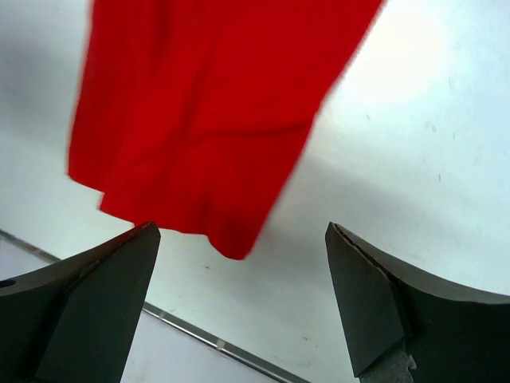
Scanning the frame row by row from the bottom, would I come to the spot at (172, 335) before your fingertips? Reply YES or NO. YES.
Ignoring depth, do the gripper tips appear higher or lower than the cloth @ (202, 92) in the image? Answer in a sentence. In the image, the gripper tips appear lower than the cloth @ (202, 92).
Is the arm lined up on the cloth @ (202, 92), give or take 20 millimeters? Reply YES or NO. NO
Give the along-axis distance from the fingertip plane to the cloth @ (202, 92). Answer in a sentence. The axial distance from the jaws to the cloth @ (202, 92) is 12.8 centimeters.
